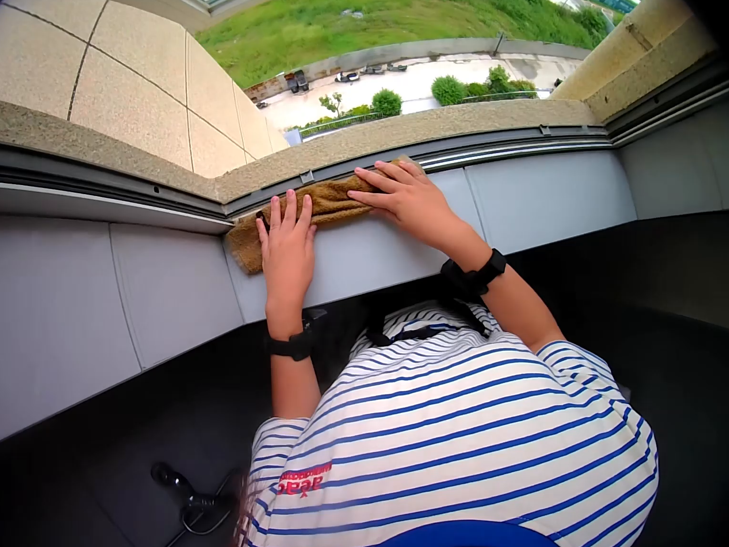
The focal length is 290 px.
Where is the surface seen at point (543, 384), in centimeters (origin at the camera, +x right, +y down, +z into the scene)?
(15.1, 8.8, 19.8)

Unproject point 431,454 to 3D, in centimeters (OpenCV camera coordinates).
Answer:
(4.9, 12.4, 17.1)

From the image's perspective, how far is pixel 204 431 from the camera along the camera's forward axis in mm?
671

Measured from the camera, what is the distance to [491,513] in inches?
4.61

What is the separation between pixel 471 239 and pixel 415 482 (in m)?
0.29

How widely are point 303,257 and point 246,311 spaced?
0.547 feet

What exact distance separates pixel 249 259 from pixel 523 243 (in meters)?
0.45

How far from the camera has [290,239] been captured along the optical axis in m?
0.40

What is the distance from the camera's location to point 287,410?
370mm

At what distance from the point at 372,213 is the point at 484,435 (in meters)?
0.33

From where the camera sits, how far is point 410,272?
449mm

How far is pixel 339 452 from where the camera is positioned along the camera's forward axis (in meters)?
0.20

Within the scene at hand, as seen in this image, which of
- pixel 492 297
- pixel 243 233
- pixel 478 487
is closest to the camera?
pixel 478 487

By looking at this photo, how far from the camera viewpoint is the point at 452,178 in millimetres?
442

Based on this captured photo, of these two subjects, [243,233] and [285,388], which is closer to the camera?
[285,388]

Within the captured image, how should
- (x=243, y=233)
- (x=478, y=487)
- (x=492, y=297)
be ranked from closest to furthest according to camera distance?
1. (x=478, y=487)
2. (x=492, y=297)
3. (x=243, y=233)

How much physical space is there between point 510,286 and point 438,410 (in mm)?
214

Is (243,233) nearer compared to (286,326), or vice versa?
(286,326)

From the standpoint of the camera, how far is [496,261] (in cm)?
34.8

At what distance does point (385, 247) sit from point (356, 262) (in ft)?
0.17

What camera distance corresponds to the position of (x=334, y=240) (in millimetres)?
449

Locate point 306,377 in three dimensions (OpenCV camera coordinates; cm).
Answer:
(-8.0, 14.5, 38.5)

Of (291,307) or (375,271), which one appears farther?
(375,271)
